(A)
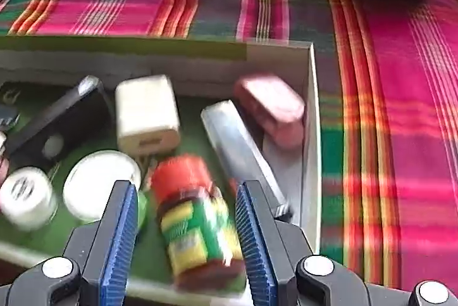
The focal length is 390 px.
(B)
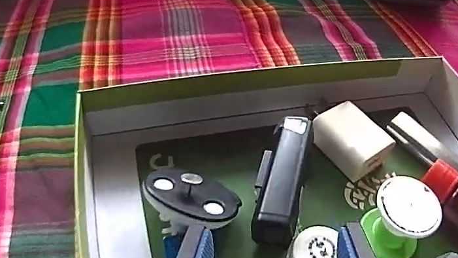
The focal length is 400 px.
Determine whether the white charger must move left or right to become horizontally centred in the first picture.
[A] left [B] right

[B]

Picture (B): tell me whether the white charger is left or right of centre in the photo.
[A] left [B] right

[B]

